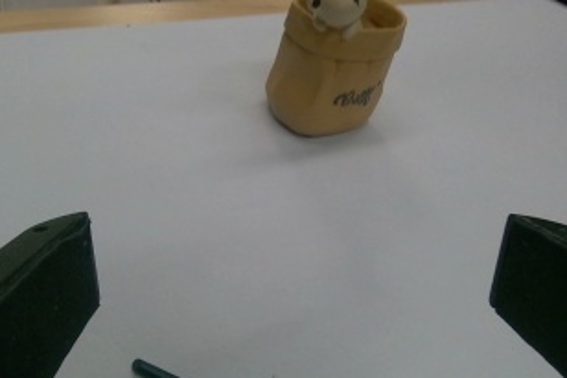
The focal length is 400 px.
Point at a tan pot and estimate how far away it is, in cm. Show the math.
Pixel: (334, 70)
Opposite edges: (278, 48), (384, 80)
Size in pixels = √((384 − 278)² + (80 − 48)²) = 111 px
Actual size ≈ 7.5 cm
Depth = focal length × actual size / size in pixels = 400 × 7.5 / 111 = 27.0 cm
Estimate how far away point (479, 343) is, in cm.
19.6
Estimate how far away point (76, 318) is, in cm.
8.3
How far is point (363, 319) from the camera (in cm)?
19.7
